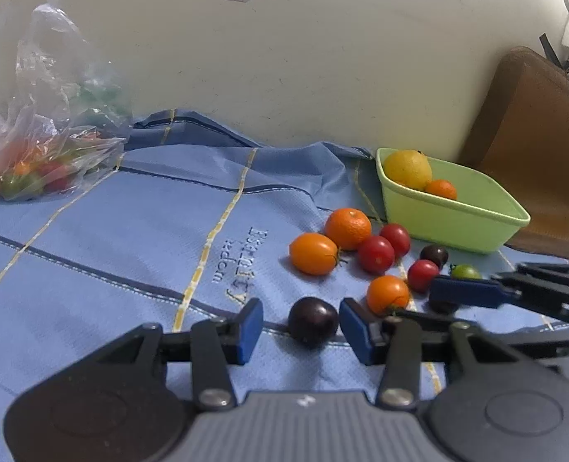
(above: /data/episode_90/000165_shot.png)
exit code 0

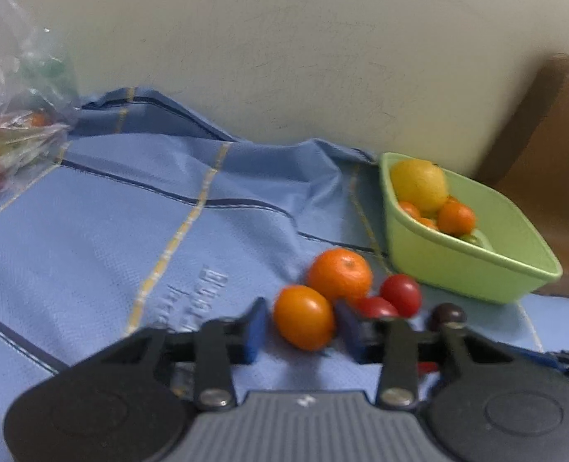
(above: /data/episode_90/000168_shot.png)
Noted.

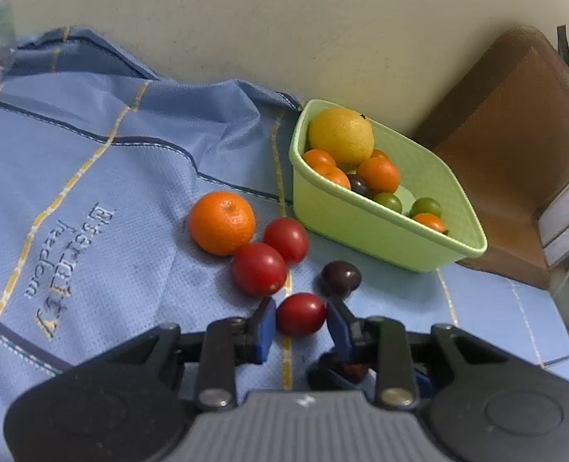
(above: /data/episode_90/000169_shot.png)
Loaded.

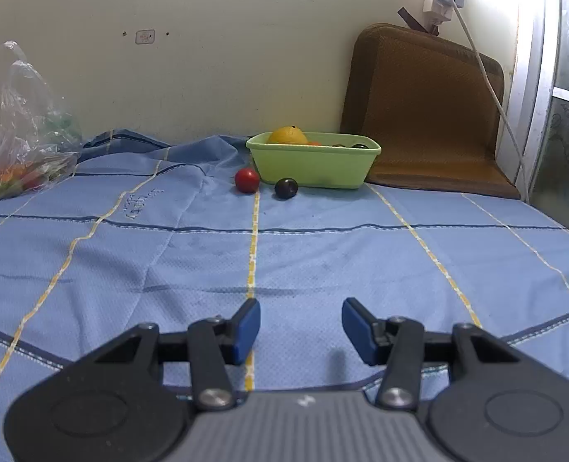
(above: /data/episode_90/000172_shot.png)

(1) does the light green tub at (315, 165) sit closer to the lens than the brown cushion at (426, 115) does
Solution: yep
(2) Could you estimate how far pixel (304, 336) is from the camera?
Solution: Pixel (304, 336) has a depth from the camera of 0.168 m.
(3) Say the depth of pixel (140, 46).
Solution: The estimated depth of pixel (140, 46) from the camera is 0.397 m.
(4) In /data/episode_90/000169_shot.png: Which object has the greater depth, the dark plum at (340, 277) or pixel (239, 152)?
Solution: Ranking the dark plum at (340, 277) and pixel (239, 152) by depth, the farther comes out as pixel (239, 152).
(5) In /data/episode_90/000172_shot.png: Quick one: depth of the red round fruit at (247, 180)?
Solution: Looking through the camera, the red round fruit at (247, 180) is about 0.346 m away.
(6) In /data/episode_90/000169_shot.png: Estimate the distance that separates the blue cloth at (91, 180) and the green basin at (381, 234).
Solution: Between the blue cloth at (91, 180) and the green basin at (381, 234), the distance is 0.200 m.
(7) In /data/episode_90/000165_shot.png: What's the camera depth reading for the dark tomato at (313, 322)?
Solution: The dark tomato at (313, 322) lies at roughly 0.161 m from the camera.
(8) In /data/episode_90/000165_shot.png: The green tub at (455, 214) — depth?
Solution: Along the camera's viewing axis, the green tub at (455, 214) is 0.251 m out.
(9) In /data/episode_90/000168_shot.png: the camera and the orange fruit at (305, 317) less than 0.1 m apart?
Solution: nope
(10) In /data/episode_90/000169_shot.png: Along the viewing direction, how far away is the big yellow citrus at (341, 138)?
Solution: The big yellow citrus at (341, 138) appears at a camera distance of 0.258 m.
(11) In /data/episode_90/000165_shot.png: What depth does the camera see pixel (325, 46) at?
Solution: The z-distance from the camera to pixel (325, 46) is 0.317 m.
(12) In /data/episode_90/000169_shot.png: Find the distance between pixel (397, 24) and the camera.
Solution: The depth of pixel (397, 24) is 0.232 m.
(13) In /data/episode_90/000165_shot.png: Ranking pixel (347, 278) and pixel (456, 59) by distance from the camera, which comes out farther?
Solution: Of pixel (347, 278) and pixel (456, 59), the camera is farther from pixel (456, 59).
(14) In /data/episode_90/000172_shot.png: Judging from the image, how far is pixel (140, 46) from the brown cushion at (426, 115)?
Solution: Straight-line distance, pixel (140, 46) to the brown cushion at (426, 115): 0.519 m.
